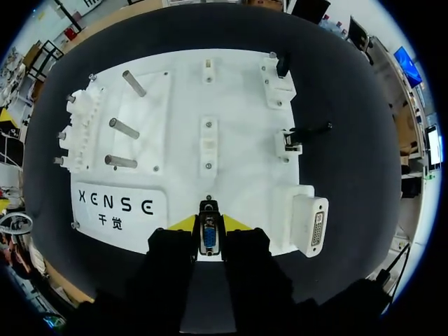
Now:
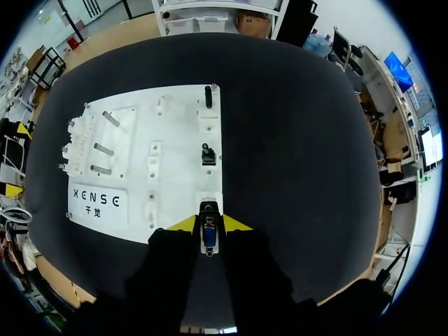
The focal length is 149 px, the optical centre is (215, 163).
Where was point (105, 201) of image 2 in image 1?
[129, 208]
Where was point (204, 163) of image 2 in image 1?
[286, 148]
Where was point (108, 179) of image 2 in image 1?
[133, 174]
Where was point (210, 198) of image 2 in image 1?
[288, 194]
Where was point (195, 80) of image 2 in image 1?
[245, 47]
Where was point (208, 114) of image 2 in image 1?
[281, 85]
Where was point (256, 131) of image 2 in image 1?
[322, 113]
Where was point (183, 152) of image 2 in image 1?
[251, 133]
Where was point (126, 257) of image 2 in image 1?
hidden
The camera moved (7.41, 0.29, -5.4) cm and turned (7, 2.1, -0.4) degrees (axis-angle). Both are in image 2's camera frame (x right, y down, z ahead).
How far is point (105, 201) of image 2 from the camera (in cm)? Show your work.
Match in image 1: (129, 208)
Lens distortion: too large to triangulate
Depth by eye ≈ 17.8 cm
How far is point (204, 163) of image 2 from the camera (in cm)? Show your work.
Match in image 1: (286, 148)
Lens distortion: too large to triangulate
Depth by eye ≈ 18.0 cm
